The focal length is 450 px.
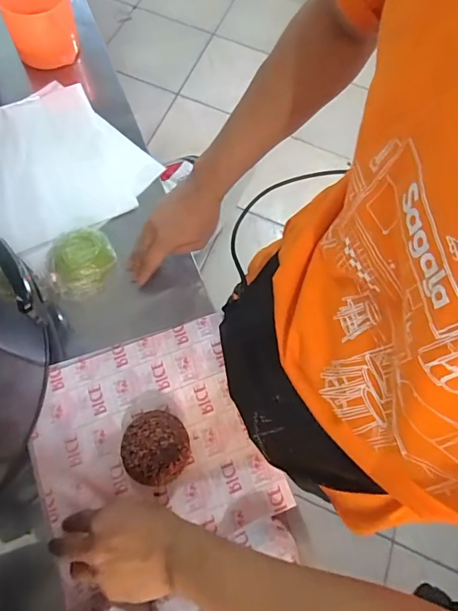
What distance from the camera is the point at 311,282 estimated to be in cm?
41.3

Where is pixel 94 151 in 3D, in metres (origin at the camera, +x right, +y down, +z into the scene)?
(-0.225, -0.261, 0.697)

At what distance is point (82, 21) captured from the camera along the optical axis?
696mm

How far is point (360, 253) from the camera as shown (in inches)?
13.36

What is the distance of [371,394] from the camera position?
37.0 cm

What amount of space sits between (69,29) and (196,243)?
455mm

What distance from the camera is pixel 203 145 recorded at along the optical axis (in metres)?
1.773

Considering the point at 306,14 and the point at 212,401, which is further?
the point at 212,401

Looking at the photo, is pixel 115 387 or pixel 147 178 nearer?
pixel 115 387

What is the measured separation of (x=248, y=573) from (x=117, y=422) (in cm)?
24.5

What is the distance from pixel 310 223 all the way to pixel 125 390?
12.88 inches

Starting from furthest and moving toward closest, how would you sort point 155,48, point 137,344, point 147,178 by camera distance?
point 155,48 → point 147,178 → point 137,344

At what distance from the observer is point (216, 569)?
1.367 feet

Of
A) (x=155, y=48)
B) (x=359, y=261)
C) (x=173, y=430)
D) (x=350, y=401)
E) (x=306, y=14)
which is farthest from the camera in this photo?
(x=155, y=48)

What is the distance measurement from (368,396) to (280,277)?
13.1 cm

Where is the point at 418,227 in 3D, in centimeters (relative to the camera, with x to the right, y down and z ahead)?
(11.0, -4.8, 26.6)

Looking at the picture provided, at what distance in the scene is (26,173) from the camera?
0.669m

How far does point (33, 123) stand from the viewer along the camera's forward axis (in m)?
0.684

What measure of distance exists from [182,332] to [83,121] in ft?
1.308

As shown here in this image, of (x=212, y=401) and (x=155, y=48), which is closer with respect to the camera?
(x=212, y=401)

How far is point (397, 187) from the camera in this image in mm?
286

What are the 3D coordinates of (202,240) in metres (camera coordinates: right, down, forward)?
(-0.036, -0.090, 0.574)

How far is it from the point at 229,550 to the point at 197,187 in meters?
0.373
